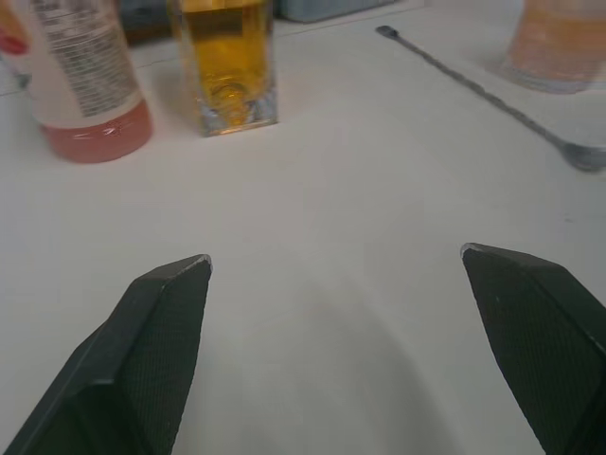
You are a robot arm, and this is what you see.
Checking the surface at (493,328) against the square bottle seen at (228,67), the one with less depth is the surface at (493,328).
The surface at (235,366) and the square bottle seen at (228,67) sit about 165 mm from each other.
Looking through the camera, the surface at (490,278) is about 88 mm away.
